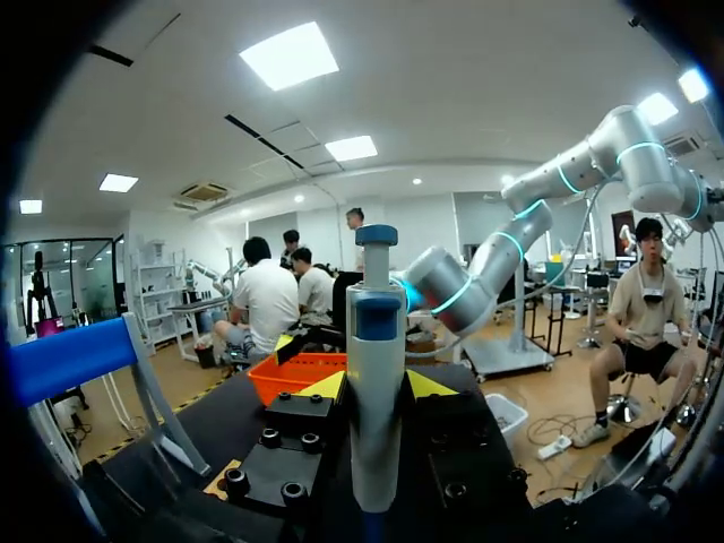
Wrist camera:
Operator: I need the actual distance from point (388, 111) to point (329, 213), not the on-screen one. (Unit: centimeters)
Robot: 361.0 cm
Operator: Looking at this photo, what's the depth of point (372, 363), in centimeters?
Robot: 8.9 cm
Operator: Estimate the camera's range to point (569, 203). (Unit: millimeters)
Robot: 3901 mm
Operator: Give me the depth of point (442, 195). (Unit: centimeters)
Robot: 500.9 cm
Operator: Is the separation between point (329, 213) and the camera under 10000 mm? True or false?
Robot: true
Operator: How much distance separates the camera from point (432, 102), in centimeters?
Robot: 186.9 cm
